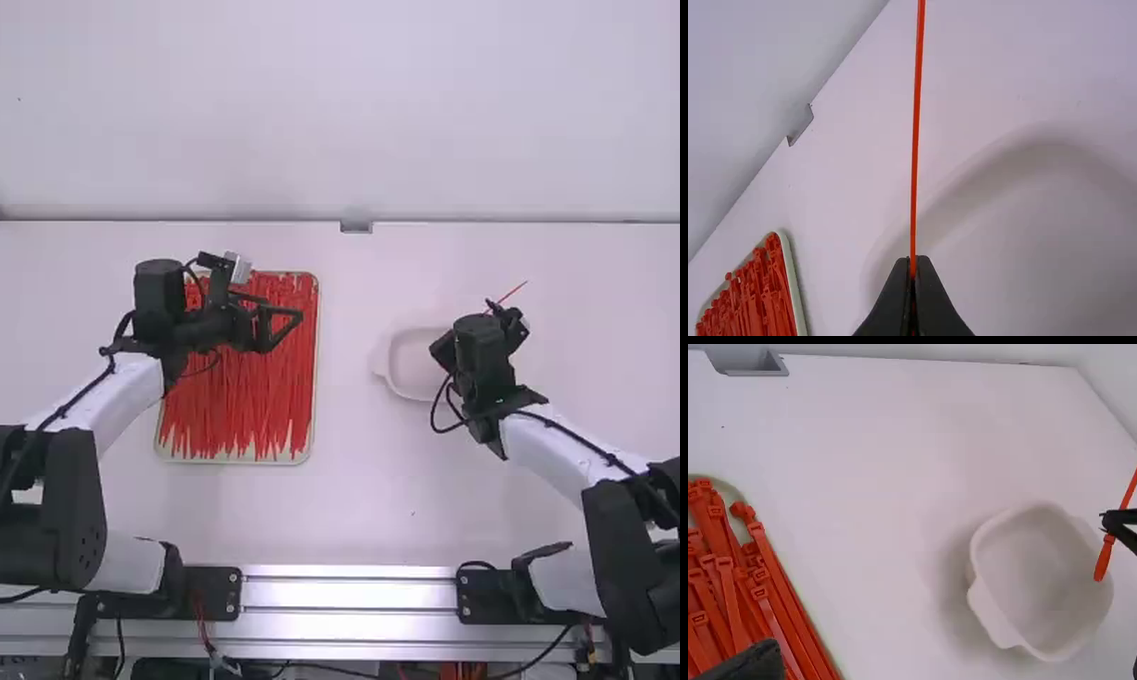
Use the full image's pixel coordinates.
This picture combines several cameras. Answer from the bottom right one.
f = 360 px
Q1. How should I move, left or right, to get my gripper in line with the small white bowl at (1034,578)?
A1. right

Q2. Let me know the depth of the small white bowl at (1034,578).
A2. 40.8 centimetres

